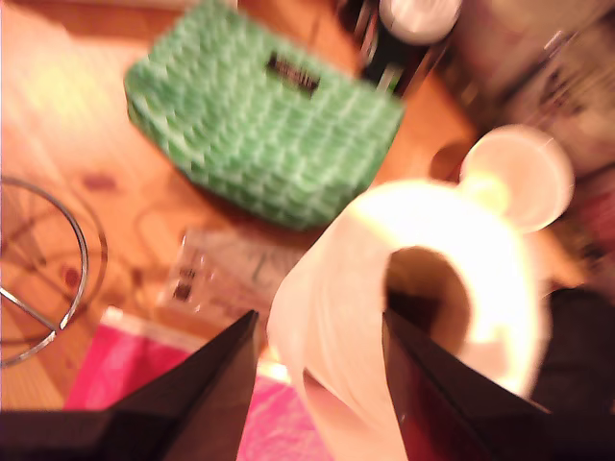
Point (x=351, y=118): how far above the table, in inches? Its height is 1.1 inches.
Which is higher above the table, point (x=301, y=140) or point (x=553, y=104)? It's point (x=553, y=104).
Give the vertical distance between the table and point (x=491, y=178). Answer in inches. Its height is 0.9 inches.
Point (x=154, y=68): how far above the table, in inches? It's 1.6 inches up.
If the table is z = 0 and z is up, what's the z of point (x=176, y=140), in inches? It's 1.8 inches up.
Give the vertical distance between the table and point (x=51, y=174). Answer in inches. Its height is 0.0 inches.
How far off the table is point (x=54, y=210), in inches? Its height is 0.0 inches.
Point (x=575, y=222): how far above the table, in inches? Its height is 1.7 inches.
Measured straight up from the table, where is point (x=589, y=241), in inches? It's 1.8 inches up.
